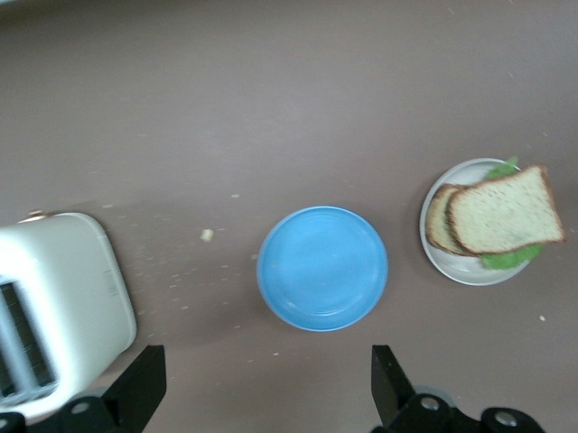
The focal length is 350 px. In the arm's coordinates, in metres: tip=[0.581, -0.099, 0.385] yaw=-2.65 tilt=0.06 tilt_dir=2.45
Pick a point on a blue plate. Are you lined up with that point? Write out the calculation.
Blue plate: pixel (321, 265)
Where the gripper would land: (279, 227)
Offset right in the image ≈ 0.065 m
Offset up in the image ≈ -0.067 m
Image right, in the arm's axes = (cos(yaw), sin(yaw)) = (cos(-2.65), sin(-2.65)) = (-0.882, -0.472)
Image up, in the arm's axes = (-sin(yaw), cos(yaw)) = (0.472, -0.882)
Move = offset right * image right + offset up * image up = 0.065 * (-0.882, -0.472) + (-0.067) * (0.472, -0.882) = (-0.089, 0.028) m
Goal = tip + move = (0.581, -0.099) + (-0.089, 0.028) = (0.492, -0.071) m
Length of the move = sqrt((-0.089)^2 + 0.028^2) = 0.093 m
Lined up (within 0.02 m)? 0.093 >= 0.02, so no
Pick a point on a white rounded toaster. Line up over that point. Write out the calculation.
White rounded toaster: pixel (67, 316)
Where the gripper would land: (279, 227)
Offset right in the image ≈ -0.246 m
Offset up in the image ≈ -0.077 m
Image right, in the arm's axes = (cos(yaw), sin(yaw)) = (cos(-2.65), sin(-2.65)) = (-0.882, -0.472)
Image up, in the arm's axes = (-sin(yaw), cos(yaw)) = (0.472, -0.882)
Move = offset right * image right + offset up * image up = -0.246 * (-0.882, -0.472) + (-0.077) * (0.472, -0.882) = (0.181, 0.184) m
Goal = tip + move = (0.581, -0.099) + (0.181, 0.184) = (0.762, 0.085) m
Length of the move = sqrt(0.181^2 + 0.184^2) = 0.258 m
Already lined up (within 0.02 m)? 0.258 >= 0.02, so no
